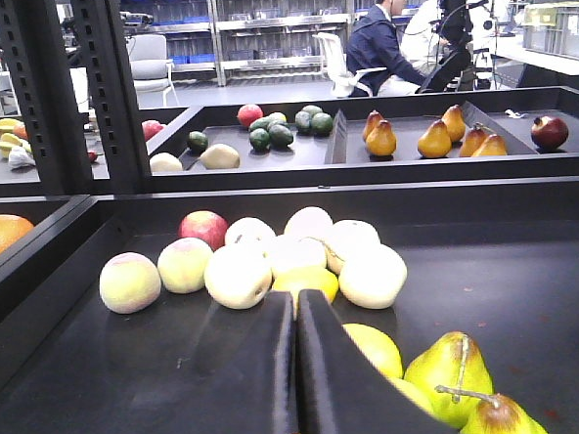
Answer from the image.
Query: Measured only along the gripper's pointing direction, how far away from the fingertips is the pear seen at [450, 371]? Answer in metres. Just the number.
Result: 0.223
Query: is the pear seen at [450, 371] more right than the gripper fingers
Result: yes
